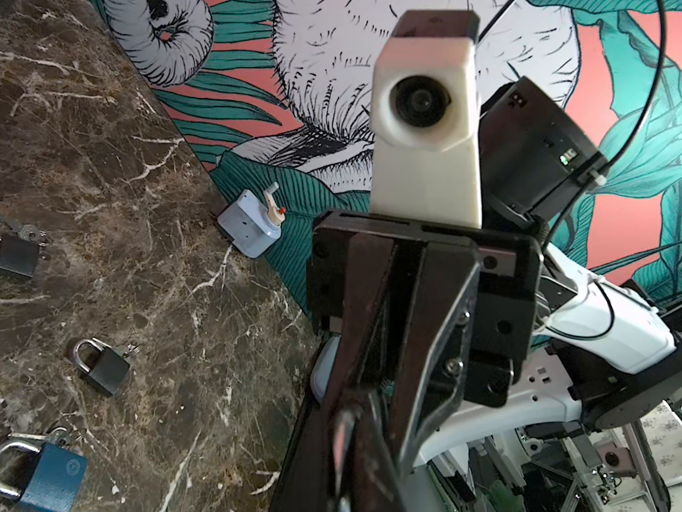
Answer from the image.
sideways offset the black padlock located at x=16, y=259 vs gripper
Tell me briefly. 0.266 m to the left, approximately.
How far above or below the gripper's pointing line does the blue padlock located at x=48, y=496 sit in the in-hand camera? Tell me briefly. Roughly 0.204 m down.
Would the hand remain short of the blue padlock located at x=48, y=496 following a 0.2 m forward move along its axis? Answer yes or no. no
What's the distance to the black padlock located at x=16, y=259 from the camera position? Tell me briefly. Around 0.338 m.
Is the gripper currently to the right of the blue padlock located at x=48, y=496, so that it must move left? Answer yes or no. yes
